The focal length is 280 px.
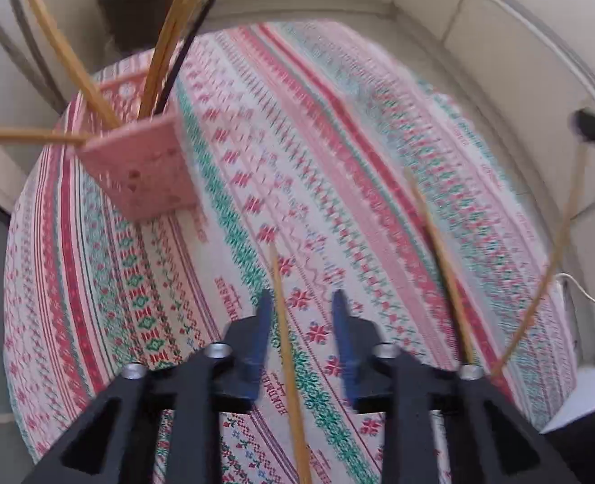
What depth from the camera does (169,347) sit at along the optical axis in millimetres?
183

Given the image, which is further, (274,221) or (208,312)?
(274,221)

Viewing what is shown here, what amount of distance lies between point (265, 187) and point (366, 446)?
0.229 metres

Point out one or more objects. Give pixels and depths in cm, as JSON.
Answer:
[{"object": "wooden chopstick", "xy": [292, 369], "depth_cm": 18.3}]

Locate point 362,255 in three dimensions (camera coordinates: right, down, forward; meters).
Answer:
(0.052, 0.011, 0.222)

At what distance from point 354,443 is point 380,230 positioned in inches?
6.94

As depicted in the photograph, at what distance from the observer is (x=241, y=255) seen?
0.215 metres

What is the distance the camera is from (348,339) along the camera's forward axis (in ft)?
0.276

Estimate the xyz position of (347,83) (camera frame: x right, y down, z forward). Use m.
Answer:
(0.059, -0.188, 0.289)

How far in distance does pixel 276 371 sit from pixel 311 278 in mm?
75

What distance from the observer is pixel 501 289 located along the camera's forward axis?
218mm

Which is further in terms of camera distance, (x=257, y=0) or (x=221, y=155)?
(x=257, y=0)

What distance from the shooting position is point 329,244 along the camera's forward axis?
0.733 ft

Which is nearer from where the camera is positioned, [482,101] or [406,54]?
[482,101]

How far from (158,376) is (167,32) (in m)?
0.194

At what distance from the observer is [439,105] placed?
0.308 meters

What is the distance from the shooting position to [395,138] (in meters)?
0.273

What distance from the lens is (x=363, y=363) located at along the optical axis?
0.074 meters
